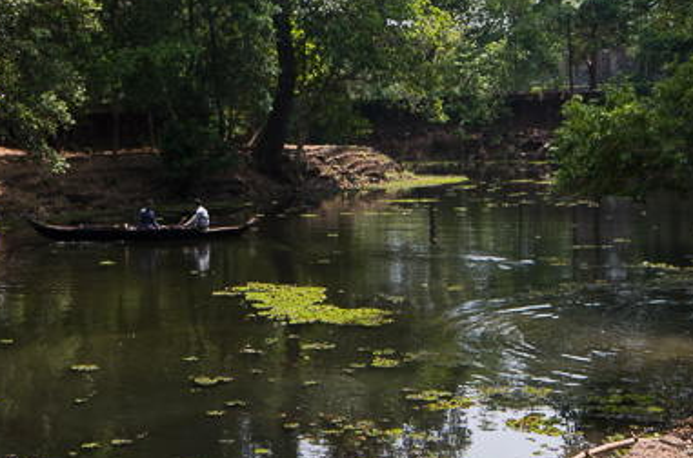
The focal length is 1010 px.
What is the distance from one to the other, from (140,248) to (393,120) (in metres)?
28.8

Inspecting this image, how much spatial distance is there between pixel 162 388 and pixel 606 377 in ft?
15.0

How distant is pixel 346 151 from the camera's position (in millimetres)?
40089

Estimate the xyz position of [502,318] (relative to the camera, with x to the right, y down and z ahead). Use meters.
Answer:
(2.05, 1.17, 13.79)

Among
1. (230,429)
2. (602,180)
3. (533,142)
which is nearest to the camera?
(230,429)

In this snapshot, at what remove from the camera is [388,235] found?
23.1 metres

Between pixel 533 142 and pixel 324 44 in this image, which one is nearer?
pixel 324 44

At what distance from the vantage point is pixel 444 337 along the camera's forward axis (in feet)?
42.2

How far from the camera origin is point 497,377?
1099cm

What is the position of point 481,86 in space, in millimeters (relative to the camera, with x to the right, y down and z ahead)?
(5397, -5816, 41134)

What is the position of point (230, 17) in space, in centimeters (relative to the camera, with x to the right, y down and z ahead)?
(-340, -618, 2893)

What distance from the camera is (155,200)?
29950mm

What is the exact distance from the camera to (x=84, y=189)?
2853 centimetres

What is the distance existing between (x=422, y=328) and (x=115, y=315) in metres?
4.43

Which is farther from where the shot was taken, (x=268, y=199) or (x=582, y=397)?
(x=268, y=199)

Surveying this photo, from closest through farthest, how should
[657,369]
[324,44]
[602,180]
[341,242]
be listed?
[657,369]
[602,180]
[341,242]
[324,44]

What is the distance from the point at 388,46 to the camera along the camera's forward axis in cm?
3273

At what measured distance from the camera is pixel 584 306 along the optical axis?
14.5 meters

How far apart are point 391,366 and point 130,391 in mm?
2894

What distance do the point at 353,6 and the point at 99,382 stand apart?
21.5 metres

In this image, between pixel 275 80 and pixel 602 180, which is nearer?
pixel 602 180

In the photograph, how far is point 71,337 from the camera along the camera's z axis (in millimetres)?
13073

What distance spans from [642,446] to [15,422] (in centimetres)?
563
